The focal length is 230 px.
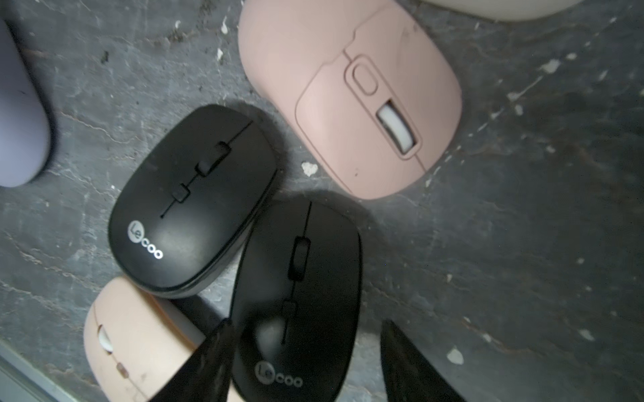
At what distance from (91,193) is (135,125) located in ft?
0.167

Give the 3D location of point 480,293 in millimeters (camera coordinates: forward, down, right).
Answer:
(108, 41, 82)

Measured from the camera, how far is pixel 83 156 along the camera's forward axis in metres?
0.140

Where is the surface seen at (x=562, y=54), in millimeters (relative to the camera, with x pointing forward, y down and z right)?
(96, -58, 108)

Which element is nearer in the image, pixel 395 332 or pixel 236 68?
pixel 395 332

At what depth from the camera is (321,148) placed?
86 mm

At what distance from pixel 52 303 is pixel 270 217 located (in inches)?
6.76

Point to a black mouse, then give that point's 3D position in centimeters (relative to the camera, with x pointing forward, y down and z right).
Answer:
[299, 296], at (9.7, 3.8, -0.4)

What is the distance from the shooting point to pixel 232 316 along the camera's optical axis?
0.102 m

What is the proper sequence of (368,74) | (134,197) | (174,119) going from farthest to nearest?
(174,119) → (134,197) → (368,74)

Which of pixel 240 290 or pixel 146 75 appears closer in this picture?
pixel 240 290

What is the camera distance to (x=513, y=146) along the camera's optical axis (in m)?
0.102

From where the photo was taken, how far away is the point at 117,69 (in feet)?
0.435

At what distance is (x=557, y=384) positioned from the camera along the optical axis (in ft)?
0.344

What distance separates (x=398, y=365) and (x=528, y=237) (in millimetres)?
85

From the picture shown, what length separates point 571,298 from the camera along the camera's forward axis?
0.102m

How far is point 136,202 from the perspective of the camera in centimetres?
10.2

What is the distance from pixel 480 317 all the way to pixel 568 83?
0.341ft
